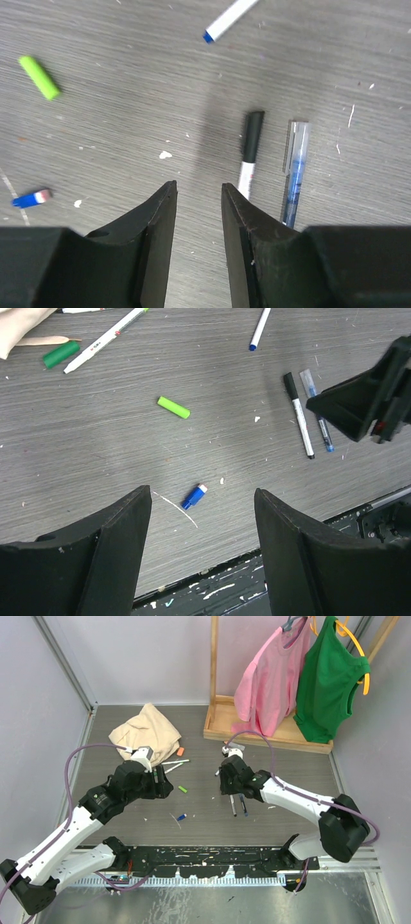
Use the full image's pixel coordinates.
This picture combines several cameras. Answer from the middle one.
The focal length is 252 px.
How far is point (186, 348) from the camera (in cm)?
33.2
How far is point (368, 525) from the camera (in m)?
0.454
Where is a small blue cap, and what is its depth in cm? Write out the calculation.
Location: (194, 496)
Edges: (183, 509), (205, 485)
Size in pixels = sqrt((205 - 183)^2 + (509 - 485)^2) = 33 px
Physical size ≈ 4.0 cm
Depth = focal length * physical size / size in pixels = 252 * 4.0 / 33 = 30.5 cm
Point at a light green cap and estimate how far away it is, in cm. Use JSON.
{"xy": [173, 407], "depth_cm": 31.7}
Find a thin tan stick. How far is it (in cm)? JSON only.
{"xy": [41, 340], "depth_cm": 27.0}
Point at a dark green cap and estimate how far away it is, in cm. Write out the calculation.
Location: (61, 355)
Edges: (44, 363), (78, 343)
Size in pixels = sqrt((78 - 44)^2 + (363 - 343)^2) = 39 px
Physical size ≈ 4.2 cm
Depth = focal length * physical size / size in pixels = 252 * 4.2 / 39 = 27.1 cm
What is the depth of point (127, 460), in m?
0.309
